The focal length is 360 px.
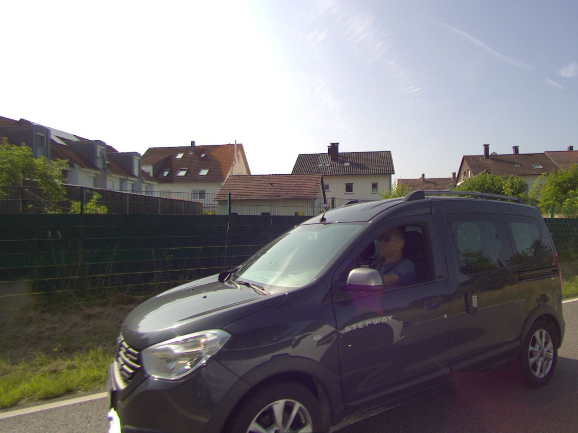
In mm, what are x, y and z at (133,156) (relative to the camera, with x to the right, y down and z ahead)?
(-16428, -6138, 39072)

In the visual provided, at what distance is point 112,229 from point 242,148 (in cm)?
4902

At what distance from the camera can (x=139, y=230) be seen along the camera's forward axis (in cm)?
655

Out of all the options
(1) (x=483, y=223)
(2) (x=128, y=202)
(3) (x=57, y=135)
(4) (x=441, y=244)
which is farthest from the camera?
(3) (x=57, y=135)

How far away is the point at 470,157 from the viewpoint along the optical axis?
48660 millimetres

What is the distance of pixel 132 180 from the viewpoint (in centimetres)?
3850

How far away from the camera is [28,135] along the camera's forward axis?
28596mm

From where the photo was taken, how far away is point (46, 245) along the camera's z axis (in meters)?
5.89

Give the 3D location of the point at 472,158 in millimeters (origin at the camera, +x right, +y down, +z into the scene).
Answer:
(25942, -7852, 48497)

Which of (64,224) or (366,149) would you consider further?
(366,149)

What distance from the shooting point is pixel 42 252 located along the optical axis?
5.90 m

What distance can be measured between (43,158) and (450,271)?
10.0 metres

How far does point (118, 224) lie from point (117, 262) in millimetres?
638

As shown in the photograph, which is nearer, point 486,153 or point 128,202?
point 128,202

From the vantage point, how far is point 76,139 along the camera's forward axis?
3362 cm

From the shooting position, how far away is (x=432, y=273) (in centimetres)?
262

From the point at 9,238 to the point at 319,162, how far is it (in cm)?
4322

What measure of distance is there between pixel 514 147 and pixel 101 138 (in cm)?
5201

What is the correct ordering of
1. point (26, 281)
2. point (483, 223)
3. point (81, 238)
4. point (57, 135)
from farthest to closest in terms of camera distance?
point (57, 135)
point (81, 238)
point (26, 281)
point (483, 223)

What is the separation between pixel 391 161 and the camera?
146ft

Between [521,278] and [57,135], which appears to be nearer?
[521,278]

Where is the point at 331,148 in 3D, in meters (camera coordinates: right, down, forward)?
(5.82, -8.81, 47.98)

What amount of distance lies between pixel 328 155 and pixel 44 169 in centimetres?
4167
